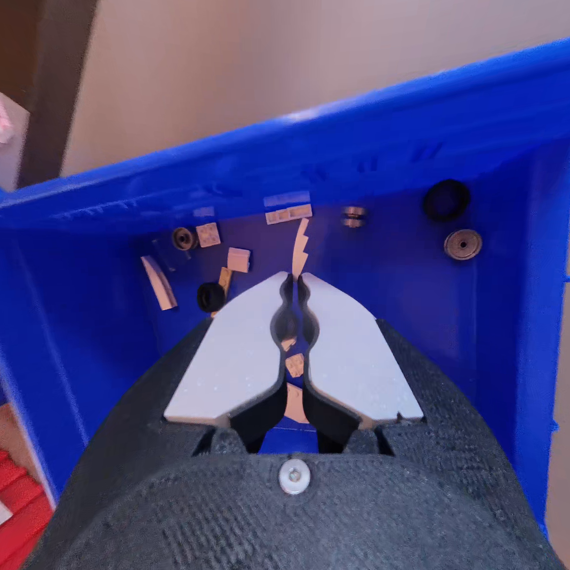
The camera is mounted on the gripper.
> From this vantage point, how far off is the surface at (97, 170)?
10.8 cm
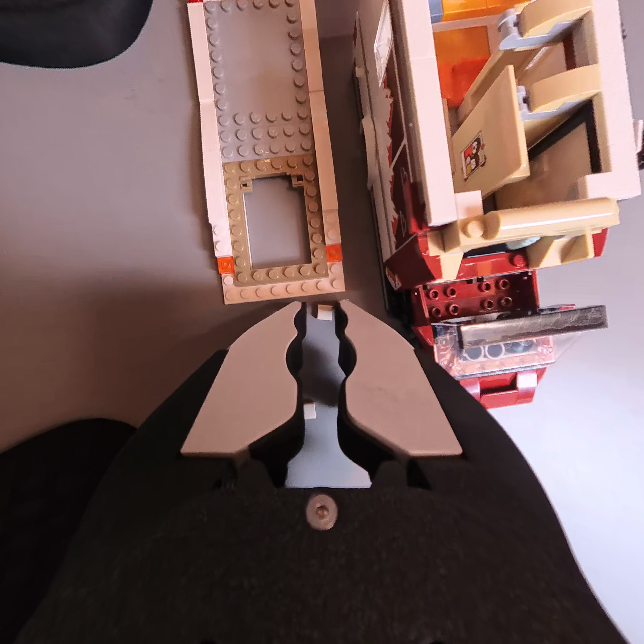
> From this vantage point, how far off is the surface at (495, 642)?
3.6 cm
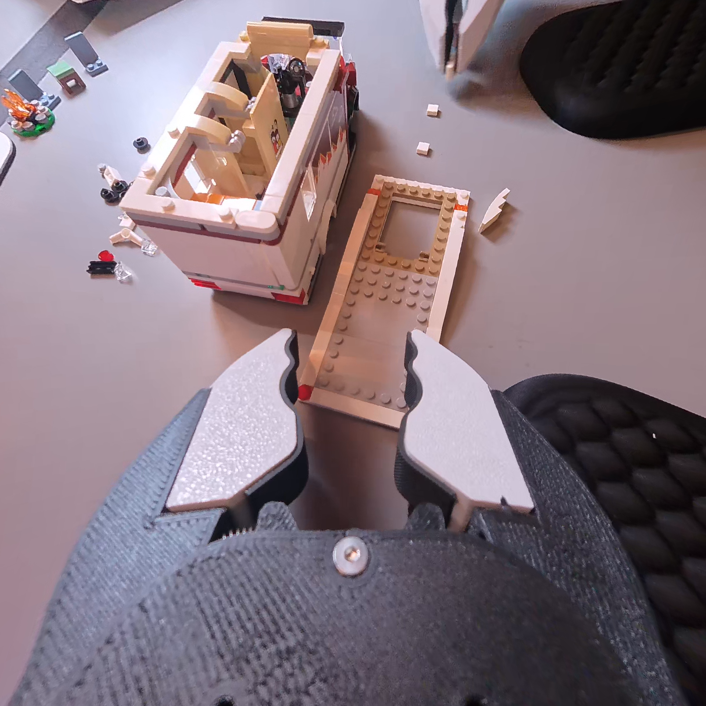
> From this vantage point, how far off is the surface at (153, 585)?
4.6 cm
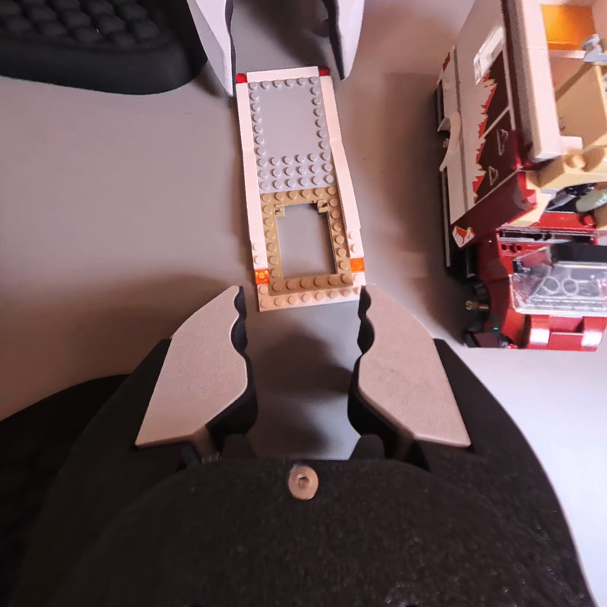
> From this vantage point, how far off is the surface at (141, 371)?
7.8 cm
